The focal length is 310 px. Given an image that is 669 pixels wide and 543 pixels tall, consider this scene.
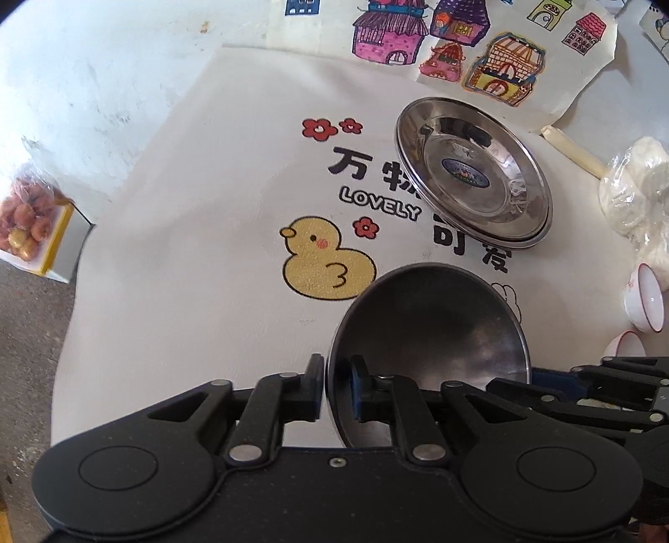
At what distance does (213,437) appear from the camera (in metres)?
0.07

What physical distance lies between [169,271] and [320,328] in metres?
0.11

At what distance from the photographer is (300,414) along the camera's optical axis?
0.314ft

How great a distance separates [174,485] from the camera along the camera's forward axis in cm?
4.4

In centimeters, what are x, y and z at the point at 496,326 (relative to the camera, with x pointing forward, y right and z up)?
(16.9, 9.4, -2.3)

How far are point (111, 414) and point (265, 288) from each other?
5.53 inches

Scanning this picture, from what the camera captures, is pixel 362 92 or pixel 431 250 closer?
pixel 431 250

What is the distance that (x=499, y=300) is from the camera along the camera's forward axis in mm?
167

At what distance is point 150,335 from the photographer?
0.18m

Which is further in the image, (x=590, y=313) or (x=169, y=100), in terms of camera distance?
(x=169, y=100)

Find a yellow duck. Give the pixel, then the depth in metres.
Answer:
(326, 263), 0.216 metres

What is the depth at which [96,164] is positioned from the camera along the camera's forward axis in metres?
0.51

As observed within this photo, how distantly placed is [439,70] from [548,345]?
0.32m

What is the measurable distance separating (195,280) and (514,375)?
210 millimetres

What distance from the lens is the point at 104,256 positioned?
0.594ft

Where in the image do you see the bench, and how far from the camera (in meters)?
(188,334), 0.182 meters

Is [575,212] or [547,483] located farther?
[575,212]

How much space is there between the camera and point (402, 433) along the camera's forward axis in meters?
0.07

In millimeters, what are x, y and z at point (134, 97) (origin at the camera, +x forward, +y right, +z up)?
(350, -326, 303)
